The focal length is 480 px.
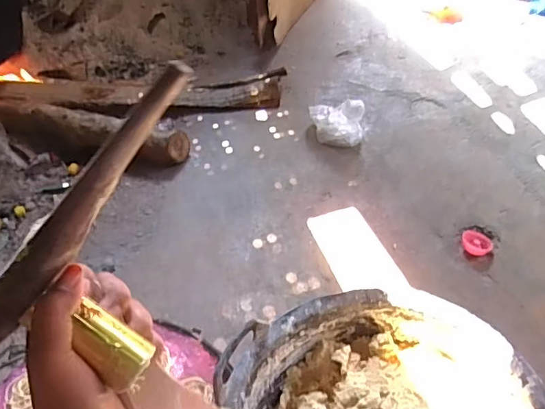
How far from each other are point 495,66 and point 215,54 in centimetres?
90.1

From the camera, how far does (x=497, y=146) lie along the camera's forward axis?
1.222m

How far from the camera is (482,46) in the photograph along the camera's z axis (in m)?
1.568

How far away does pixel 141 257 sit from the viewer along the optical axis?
3.454ft

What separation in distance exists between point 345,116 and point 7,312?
1.073 meters

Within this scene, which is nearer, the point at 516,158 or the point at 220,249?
the point at 220,249

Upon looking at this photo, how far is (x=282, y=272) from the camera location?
0.981 meters

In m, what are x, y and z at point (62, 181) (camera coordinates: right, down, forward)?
(-0.531, -0.057, 1.258)

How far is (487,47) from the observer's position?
5.116 ft

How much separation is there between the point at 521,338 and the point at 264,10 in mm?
1166

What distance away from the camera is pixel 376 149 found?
49.23 inches

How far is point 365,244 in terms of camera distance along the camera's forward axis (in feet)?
3.337

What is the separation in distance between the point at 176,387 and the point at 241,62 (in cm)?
138.5

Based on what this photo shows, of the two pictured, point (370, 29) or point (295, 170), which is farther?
point (370, 29)

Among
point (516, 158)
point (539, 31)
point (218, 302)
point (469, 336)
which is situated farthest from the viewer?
point (539, 31)

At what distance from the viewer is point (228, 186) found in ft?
3.856

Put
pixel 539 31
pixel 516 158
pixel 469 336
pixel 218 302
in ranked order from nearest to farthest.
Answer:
1. pixel 469 336
2. pixel 218 302
3. pixel 516 158
4. pixel 539 31

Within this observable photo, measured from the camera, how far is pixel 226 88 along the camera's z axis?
1.429m

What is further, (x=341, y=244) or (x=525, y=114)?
(x=525, y=114)

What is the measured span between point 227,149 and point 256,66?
0.425 metres

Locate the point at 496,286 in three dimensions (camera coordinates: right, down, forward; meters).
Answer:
(0.442, 0.161, 0.929)

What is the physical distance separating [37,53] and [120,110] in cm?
36.7

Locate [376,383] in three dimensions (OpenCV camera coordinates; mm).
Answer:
(151, 260, 690)
